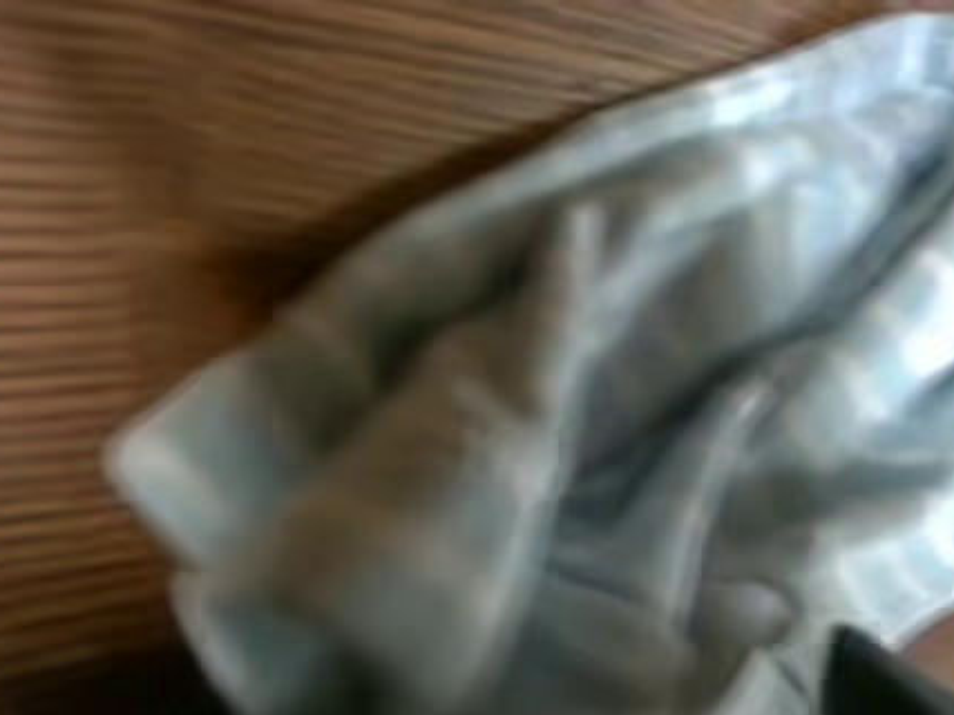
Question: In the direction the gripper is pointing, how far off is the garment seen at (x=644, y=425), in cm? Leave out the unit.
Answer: 3.2

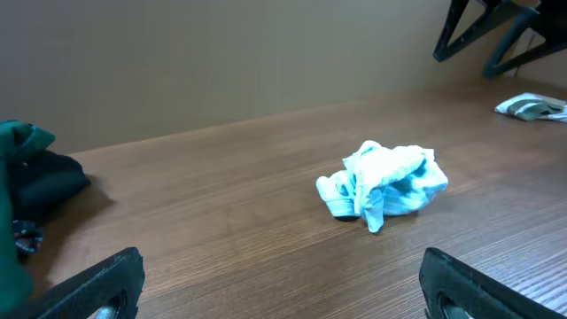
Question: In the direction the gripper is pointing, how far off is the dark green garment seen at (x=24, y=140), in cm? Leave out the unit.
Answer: 25.1

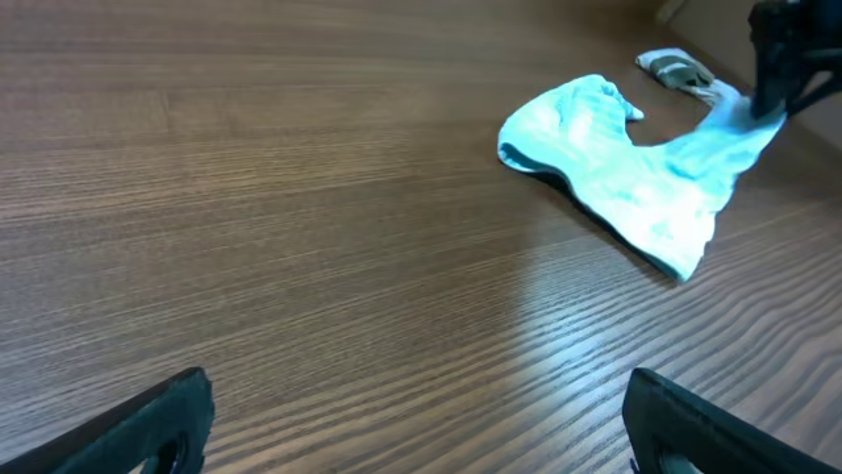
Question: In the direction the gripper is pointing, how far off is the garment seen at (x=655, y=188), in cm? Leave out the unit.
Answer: 30.0

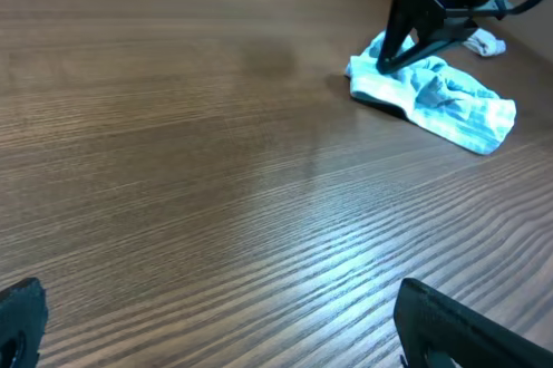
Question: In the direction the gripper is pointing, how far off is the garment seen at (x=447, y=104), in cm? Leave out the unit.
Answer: 32.3

